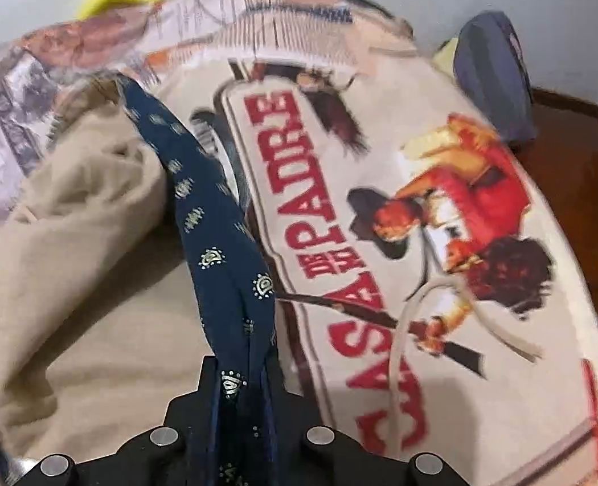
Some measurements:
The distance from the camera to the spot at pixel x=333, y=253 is 0.215 m.
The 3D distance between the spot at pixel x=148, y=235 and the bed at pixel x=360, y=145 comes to 0.162 m.
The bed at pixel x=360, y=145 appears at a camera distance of 0.249 m.
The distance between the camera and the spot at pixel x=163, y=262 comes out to 0.156 m.
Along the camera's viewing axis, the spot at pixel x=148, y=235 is 0.160 m out.
